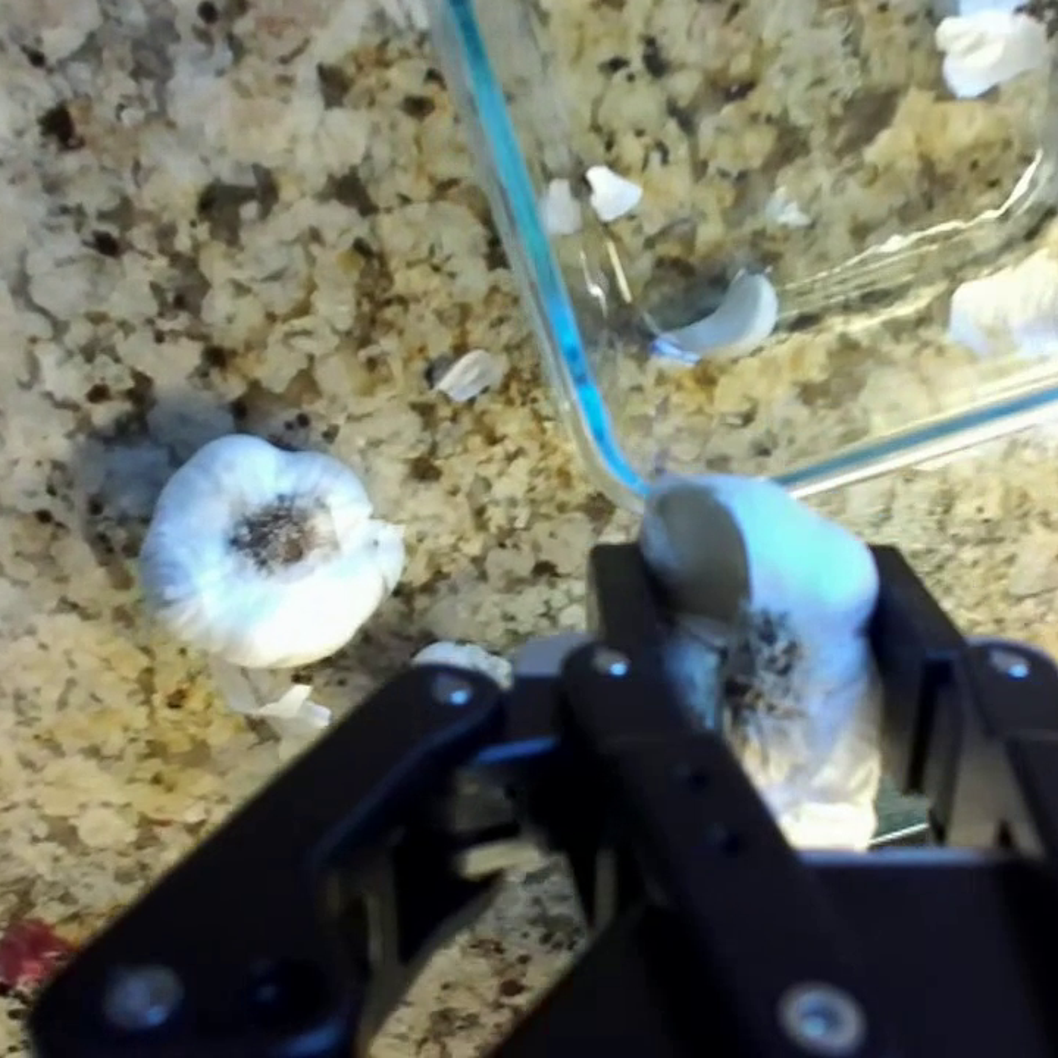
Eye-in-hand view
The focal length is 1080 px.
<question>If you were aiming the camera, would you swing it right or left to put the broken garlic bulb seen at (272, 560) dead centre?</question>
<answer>left</answer>
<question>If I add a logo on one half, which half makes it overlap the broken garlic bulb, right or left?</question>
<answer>left</answer>
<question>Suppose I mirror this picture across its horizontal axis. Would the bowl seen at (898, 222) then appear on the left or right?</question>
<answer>right</answer>
